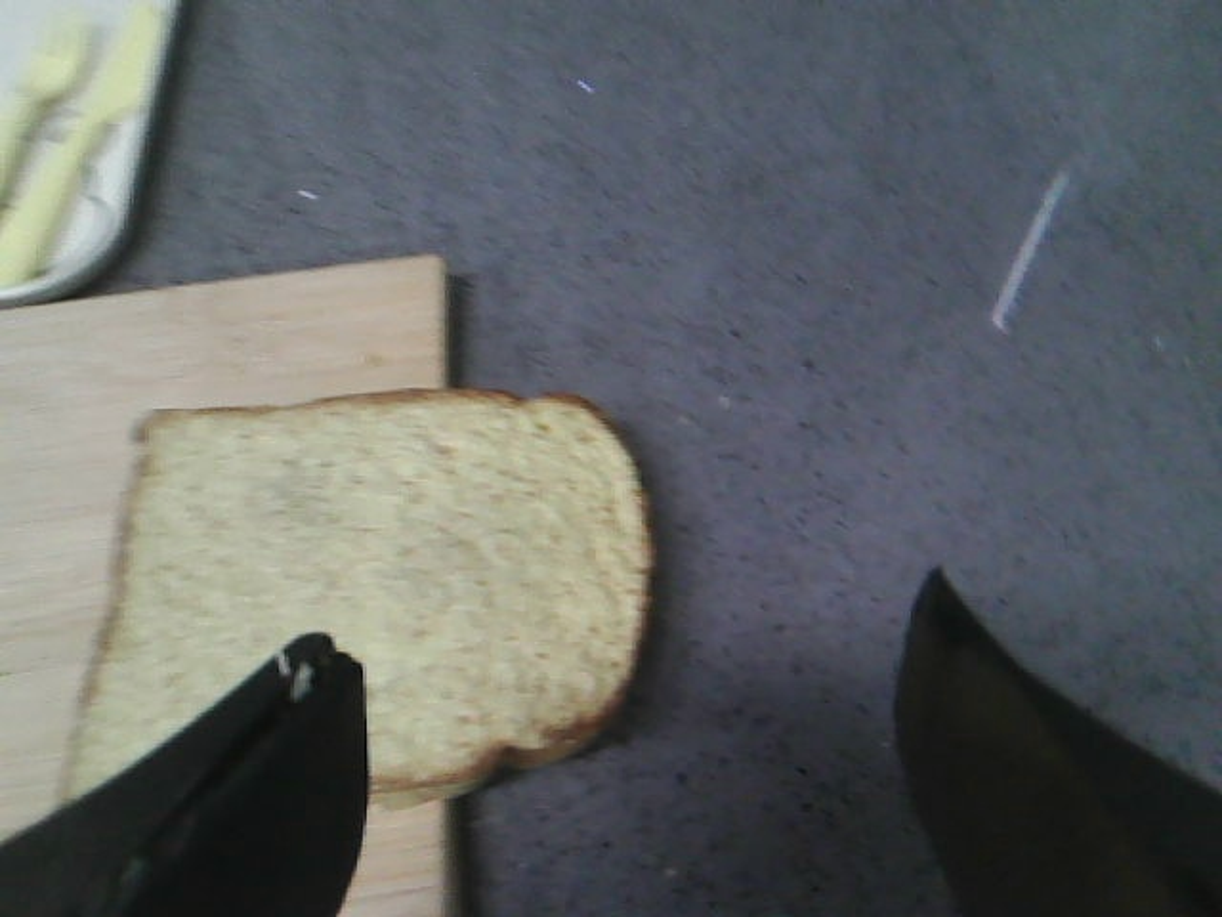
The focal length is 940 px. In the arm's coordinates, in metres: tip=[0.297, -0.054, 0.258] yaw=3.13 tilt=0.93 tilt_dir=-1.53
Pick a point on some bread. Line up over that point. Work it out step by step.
Bread: pixel (384, 575)
Spot straight below the gripper: (674, 874)
Gap right in the picture ≈ -0.073 m
Gap up in the picture ≈ 0.069 m
Picture right, in the arm's axes = (cos(yaw), sin(yaw)) = (cos(3.13), sin(3.13)) = (-1.000, 0.012)
Picture up, in the arm's axes = (-sin(yaw), cos(yaw)) = (-0.012, -1.000)
Move = gap right × picture right + gap up × picture up = -0.073 × (-1.000, 0.012) + 0.069 × (-0.012, -1.000) = (0.072, -0.070) m
Target = tip + move = (0.297, -0.054) + (0.072, -0.070) = (0.369, -0.124) m
Length of the move = √(0.072² + (-0.070)²) = 0.100 m
Lined up before the move (within 0.02 m)? 0.100 ≥ 0.02, so no
